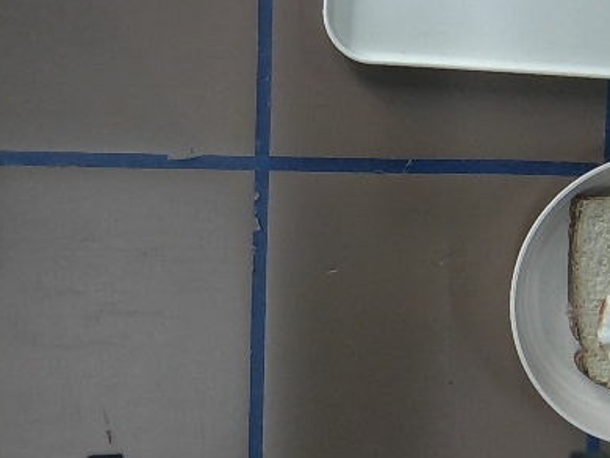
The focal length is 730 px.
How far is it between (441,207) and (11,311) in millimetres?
304

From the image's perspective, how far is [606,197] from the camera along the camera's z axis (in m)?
0.48

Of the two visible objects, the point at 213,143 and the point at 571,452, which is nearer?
the point at 213,143

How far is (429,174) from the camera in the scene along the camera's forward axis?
0.50 meters

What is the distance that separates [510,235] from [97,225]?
11.17 inches

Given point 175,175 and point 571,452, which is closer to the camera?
point 175,175

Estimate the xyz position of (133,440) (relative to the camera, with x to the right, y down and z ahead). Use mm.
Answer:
(-120, 147, 507)

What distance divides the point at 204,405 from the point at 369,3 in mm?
297

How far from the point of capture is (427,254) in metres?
0.50

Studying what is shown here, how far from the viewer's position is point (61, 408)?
50.2cm

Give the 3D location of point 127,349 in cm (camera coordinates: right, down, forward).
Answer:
(-12.3, 8.3, 50.1)

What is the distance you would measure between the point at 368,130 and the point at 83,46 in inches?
7.86

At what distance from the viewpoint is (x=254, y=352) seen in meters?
0.51

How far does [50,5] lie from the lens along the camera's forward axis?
1.561 ft

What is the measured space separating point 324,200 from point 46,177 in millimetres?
190

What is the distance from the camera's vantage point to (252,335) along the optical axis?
504 millimetres

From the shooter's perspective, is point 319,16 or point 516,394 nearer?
point 319,16

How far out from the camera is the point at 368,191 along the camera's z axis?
1.633ft

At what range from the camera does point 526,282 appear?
1.636 ft

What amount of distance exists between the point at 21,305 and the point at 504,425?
1.138 ft

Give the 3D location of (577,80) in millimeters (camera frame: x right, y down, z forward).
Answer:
(186, -101, 497)
